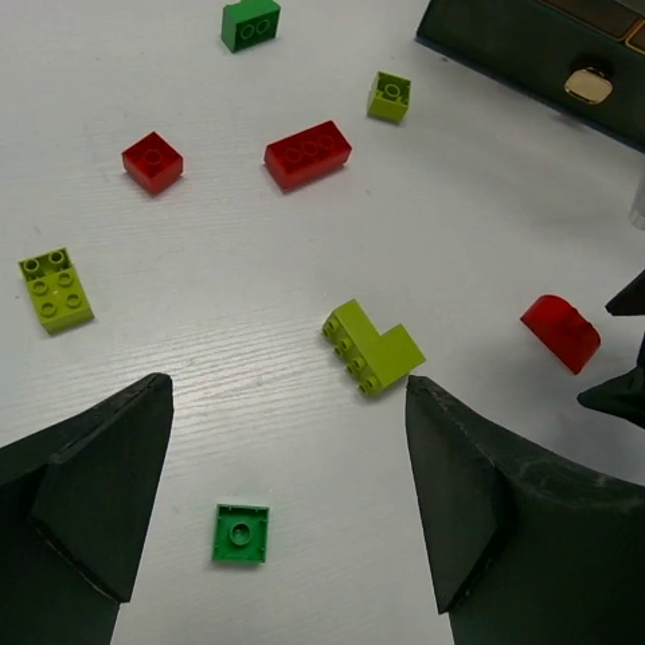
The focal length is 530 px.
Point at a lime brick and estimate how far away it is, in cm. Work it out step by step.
Pixel: (391, 90)
Edges: (384, 118), (396, 76)
Apparent span = sqrt((396 - 384)**2 + (118 - 76)**2) = 44 px
Physical span ~ 4.0 cm
Distance from the camera = focal length * physical span / apparent span = 530 * 4.0 / 44 = 48.2 cm
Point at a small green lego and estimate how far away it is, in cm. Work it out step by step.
Pixel: (51, 278)
Edges: (43, 255), (70, 327)
Apparent span = sqrt((70 - 43)**2 + (327 - 255)**2) = 77 px
Physical span ~ 5.2 cm
Distance from the camera = focal length * physical span / apparent span = 530 * 5.2 / 77 = 35.8 cm
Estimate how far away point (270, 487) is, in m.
0.346
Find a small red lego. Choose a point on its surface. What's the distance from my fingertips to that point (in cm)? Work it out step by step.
Where the fingertips would meet: pixel (286, 387), depth ~ 14.9 cm
Small red lego: pixel (152, 161), depth ~ 39.2 cm
Forward = object depth - fingertip depth = 39.2 - 14.9 = 24.3 cm
Right of the fingertips ~ -10.9 cm
Down from the fingertips ~ -14.0 cm
Straight-line distance = sqrt(forward**2 + right**2 + down**2) = sqrt(24.3**2 + (-10.9)**2 + (-14.0)**2) = 30.1 cm
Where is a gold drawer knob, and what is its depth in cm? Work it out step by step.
Pixel: (589, 86)
Edges: (570, 75), (609, 95)
Apparent span = sqrt((609 - 570)**2 + (95 - 75)**2) = 44 px
Physical span ~ 4.0 cm
Distance from the camera = focal length * physical span / apparent span = 530 * 4.0 / 44 = 48.2 cm
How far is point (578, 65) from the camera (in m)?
0.479
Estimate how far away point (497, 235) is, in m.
0.456
